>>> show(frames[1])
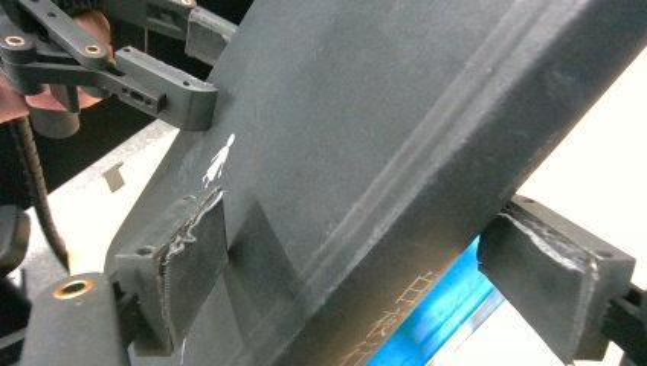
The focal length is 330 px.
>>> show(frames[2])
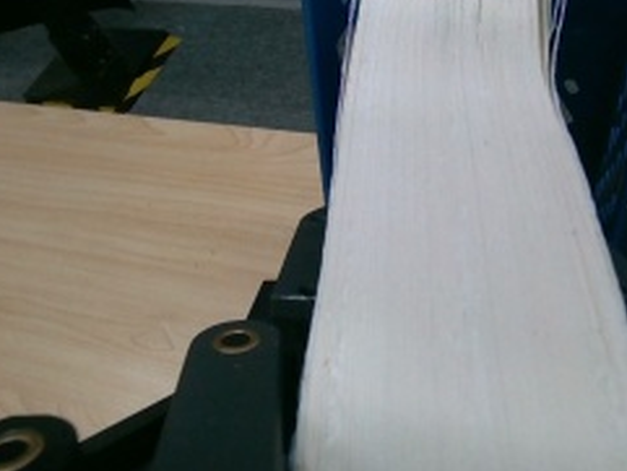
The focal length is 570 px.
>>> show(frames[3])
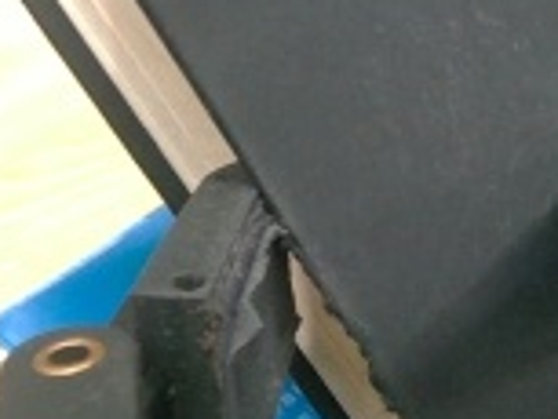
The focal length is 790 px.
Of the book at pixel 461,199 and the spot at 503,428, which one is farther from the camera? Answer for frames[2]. the book at pixel 461,199
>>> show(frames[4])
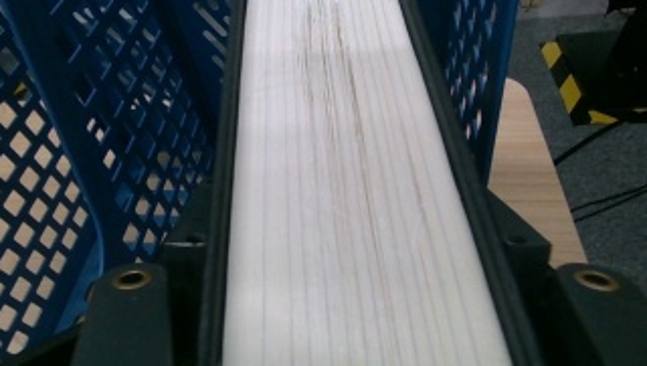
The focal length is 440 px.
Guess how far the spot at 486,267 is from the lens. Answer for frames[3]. approximately 4.2 in
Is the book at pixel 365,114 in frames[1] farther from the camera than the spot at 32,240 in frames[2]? no
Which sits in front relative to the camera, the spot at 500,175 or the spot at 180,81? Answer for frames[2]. the spot at 500,175
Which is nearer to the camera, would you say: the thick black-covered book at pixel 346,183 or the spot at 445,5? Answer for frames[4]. the thick black-covered book at pixel 346,183
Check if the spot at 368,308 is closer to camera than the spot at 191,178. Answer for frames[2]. yes
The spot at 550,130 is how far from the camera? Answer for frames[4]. approximately 44.4 in
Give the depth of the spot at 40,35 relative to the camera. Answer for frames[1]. approximately 5.2 in
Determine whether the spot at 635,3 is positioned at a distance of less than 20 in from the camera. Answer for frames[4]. no
